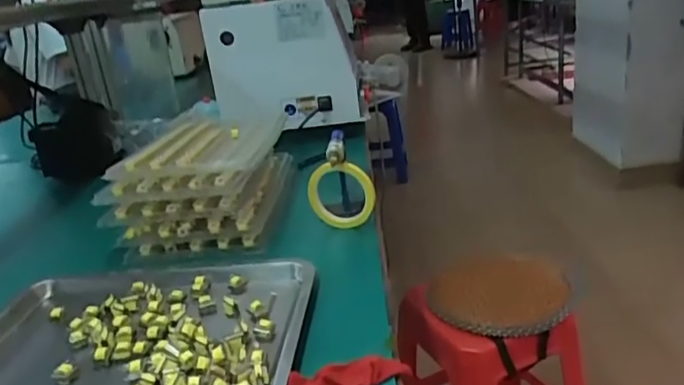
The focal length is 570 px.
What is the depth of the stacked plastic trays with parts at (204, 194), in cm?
92.9
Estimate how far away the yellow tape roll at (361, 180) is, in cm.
81.9
